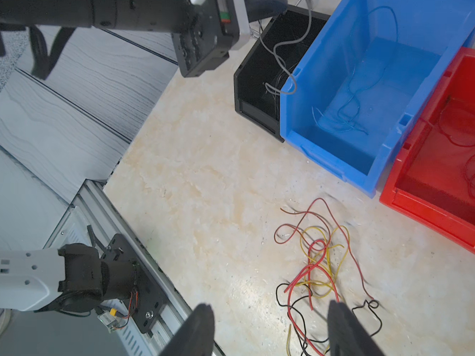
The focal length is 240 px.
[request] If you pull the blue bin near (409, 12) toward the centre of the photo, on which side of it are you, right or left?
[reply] Left.
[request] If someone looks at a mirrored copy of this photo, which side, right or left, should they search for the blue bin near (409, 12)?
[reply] Left.
